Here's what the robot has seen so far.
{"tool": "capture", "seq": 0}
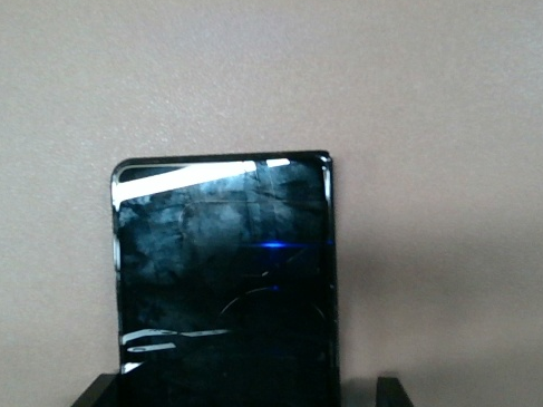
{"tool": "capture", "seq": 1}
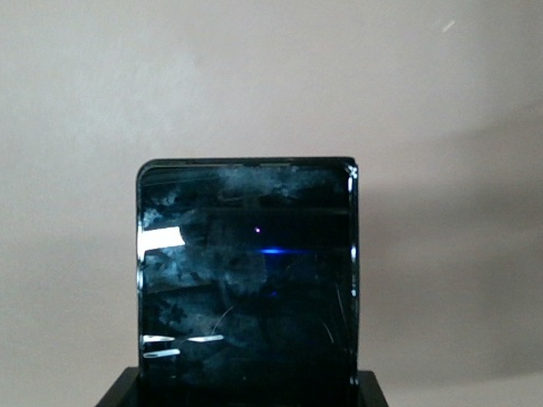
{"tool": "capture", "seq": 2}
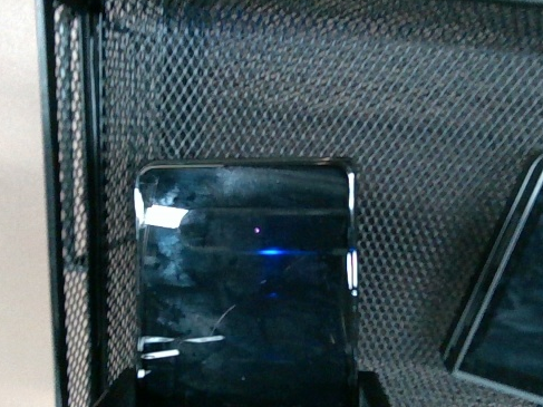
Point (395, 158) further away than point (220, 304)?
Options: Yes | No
Yes

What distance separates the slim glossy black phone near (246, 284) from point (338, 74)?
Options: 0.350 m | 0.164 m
0.164 m

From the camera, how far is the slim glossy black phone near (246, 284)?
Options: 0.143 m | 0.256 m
0.143 m

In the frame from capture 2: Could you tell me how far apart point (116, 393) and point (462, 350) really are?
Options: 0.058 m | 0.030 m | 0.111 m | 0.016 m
0.111 m

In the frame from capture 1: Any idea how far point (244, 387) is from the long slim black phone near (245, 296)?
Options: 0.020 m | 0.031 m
0.031 m

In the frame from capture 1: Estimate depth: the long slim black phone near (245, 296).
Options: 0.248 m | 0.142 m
0.142 m

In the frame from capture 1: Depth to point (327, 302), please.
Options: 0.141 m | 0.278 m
0.141 m

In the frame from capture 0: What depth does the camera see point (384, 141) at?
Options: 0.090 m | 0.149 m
0.149 m

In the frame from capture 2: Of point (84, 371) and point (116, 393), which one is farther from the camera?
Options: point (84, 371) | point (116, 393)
point (84, 371)

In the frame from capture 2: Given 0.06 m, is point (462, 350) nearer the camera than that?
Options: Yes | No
No

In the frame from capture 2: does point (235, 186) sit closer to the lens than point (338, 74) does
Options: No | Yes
Yes

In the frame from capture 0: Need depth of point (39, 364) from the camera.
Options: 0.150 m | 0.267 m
0.150 m

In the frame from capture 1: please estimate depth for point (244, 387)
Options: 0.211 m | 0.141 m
0.141 m

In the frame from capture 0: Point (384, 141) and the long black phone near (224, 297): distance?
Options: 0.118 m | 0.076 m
0.076 m

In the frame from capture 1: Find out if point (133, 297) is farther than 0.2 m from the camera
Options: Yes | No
Yes

